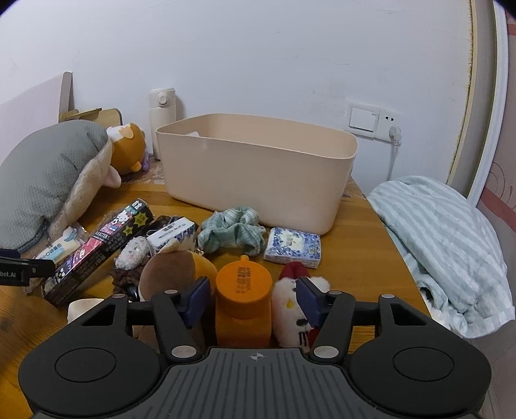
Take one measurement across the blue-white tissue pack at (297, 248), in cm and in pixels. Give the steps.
True size ~ 6.4 cm
Edge pixels: (267, 242), (320, 253)
Size in the image = sqrt((320 - 267)**2 + (253 - 242)**2) = 54 px
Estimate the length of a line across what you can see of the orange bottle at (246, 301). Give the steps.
True size ~ 3.6 cm
Edge pixels: (216, 301), (270, 301)
Size in the image = 270 - 216 = 54 px
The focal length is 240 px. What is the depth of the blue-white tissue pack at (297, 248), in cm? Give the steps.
Distance from the camera = focal length * true size / size in the image = 240 * 6.4 / 54 = 28.4 cm
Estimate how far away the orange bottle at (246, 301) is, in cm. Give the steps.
Distance from the camera = focal length * true size / size in the image = 240 * 3.6 / 54 = 16.0 cm
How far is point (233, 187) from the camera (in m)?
0.32
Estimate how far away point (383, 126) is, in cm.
53.4
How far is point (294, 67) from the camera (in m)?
0.48
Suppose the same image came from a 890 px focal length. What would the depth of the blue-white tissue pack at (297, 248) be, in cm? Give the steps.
Distance from the camera = focal length * true size / size in the image = 890 * 6.4 / 54 = 105.5 cm
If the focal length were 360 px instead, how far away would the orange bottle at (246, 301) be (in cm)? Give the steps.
Distance from the camera = focal length * true size / size in the image = 360 * 3.6 / 54 = 24.0 cm
